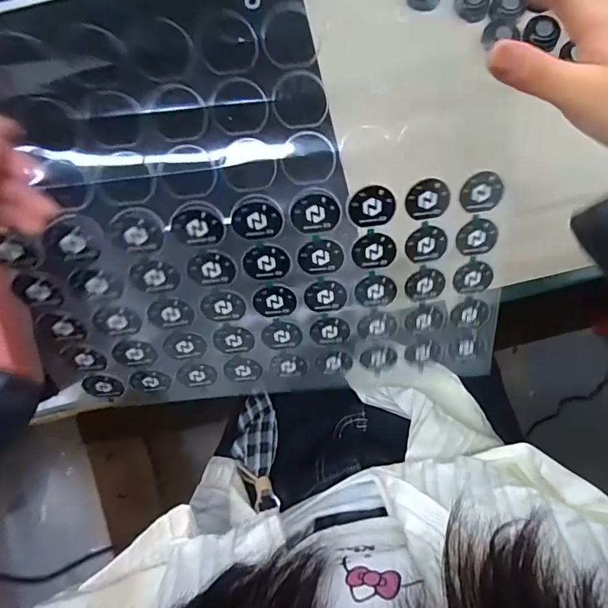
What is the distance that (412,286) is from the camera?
25.2 cm

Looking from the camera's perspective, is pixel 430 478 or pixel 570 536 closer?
pixel 570 536

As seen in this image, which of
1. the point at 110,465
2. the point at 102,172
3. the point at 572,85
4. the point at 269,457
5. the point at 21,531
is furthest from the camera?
the point at 21,531

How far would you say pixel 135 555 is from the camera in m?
0.34

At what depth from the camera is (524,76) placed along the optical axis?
166 millimetres

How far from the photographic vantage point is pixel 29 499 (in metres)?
0.98

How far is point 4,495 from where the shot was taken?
947 mm

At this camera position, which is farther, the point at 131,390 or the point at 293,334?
the point at 131,390

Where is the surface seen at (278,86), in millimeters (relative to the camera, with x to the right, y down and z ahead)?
(-12, -104, 204)

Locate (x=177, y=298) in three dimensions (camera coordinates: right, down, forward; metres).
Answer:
(-0.069, -0.005, 0.257)

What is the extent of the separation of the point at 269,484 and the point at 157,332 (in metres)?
0.20

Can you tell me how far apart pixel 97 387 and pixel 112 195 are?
138mm

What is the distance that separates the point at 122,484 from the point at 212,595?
2.327 feet

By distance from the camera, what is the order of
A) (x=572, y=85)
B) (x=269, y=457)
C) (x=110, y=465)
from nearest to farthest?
(x=572, y=85) → (x=269, y=457) → (x=110, y=465)

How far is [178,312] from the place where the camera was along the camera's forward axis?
264mm

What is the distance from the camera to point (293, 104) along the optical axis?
0.21m

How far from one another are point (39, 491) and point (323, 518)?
843mm

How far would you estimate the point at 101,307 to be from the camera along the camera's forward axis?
25.7 cm

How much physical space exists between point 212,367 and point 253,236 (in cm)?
10.7

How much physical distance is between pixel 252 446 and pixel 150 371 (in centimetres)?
17.5

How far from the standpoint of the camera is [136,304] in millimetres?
256

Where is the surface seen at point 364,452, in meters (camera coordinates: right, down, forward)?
(0.057, 0.131, 0.411)

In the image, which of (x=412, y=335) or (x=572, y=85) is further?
(x=412, y=335)
